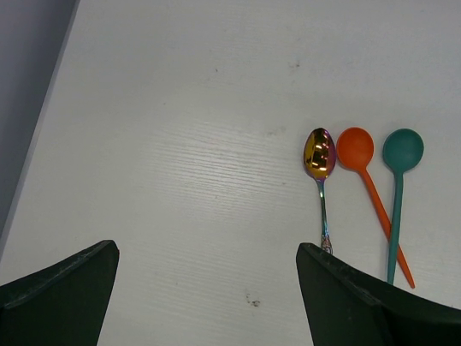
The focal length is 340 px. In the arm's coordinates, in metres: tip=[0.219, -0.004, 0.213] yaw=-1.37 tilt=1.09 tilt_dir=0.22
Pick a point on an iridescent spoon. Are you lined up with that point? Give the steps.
Iridescent spoon: at (318, 154)
Spot straight below the gripper: (224, 268)
Gap right in the image ≈ 0.099 m
Gap up in the image ≈ 0.114 m
Image right, in the arm's axes = (cos(yaw), sin(yaw)) = (cos(-1.37), sin(-1.37)) = (0.199, -0.980)
Image up, in the arm's axes = (-sin(yaw), cos(yaw)) = (0.980, 0.199)
Move = gap right · image right + gap up · image up = 0.099 · (0.199, -0.980) + 0.114 · (0.980, 0.199) = (0.131, -0.074) m
New position = tip + move = (0.219, -0.004) + (0.131, -0.074) = (0.350, -0.078) m
Length of the move = √(0.131² + (-0.074)²) = 0.150 m
Lined up (within 0.02 m)? 0.150 ≥ 0.02, so no
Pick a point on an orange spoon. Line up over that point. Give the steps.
Orange spoon: at (357, 148)
Spot straight below the gripper: (224, 268)
Gap right in the image ≈ 0.140 m
Gap up in the image ≈ 0.122 m
Image right, in the arm's axes = (cos(yaw), sin(yaw)) = (cos(-1.37), sin(-1.37)) = (0.199, -0.980)
Image up, in the arm's axes = (-sin(yaw), cos(yaw)) = (0.980, 0.199)
Move = gap right · image right + gap up · image up = 0.140 · (0.199, -0.980) + 0.122 · (0.980, 0.199) = (0.147, -0.113) m
New position = tip + move = (0.219, -0.004) + (0.147, -0.113) = (0.366, -0.117) m
Length of the move = √(0.147² + (-0.113)²) = 0.185 m
Lined up before the move (within 0.02 m)? 0.185 ≥ 0.02, so no
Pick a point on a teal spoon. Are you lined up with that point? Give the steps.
Teal spoon: at (402, 150)
Spot straight below the gripper: (224, 268)
Gap right in the image ≈ 0.187 m
Gap up in the image ≈ 0.119 m
Image right, in the arm's axes = (cos(yaw), sin(yaw)) = (cos(-1.37), sin(-1.37)) = (0.199, -0.980)
Image up, in the arm's axes = (-sin(yaw), cos(yaw)) = (0.980, 0.199)
Move = gap right · image right + gap up · image up = 0.187 · (0.199, -0.980) + 0.119 · (0.980, 0.199) = (0.154, -0.160) m
New position = tip + move = (0.219, -0.004) + (0.154, -0.160) = (0.373, -0.164) m
Length of the move = √(0.154² + (-0.160)²) = 0.222 m
Lined up (within 0.02 m)? 0.222 ≥ 0.02, so no
